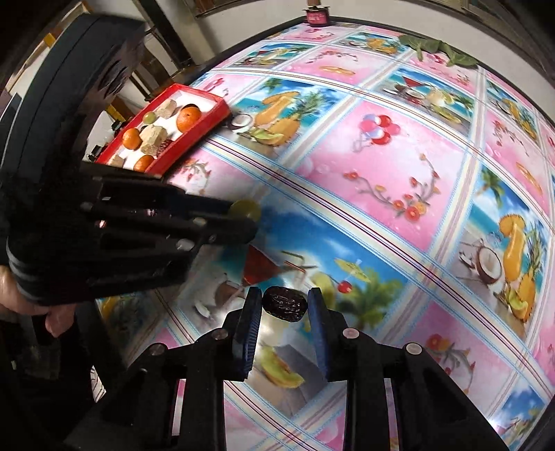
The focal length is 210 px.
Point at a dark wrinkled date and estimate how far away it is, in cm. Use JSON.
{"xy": [284, 304], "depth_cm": 12.0}
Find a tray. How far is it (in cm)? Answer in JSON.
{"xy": [208, 121], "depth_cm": 20.7}
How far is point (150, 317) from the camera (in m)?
0.162
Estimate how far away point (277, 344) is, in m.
0.133
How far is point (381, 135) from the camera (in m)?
0.169
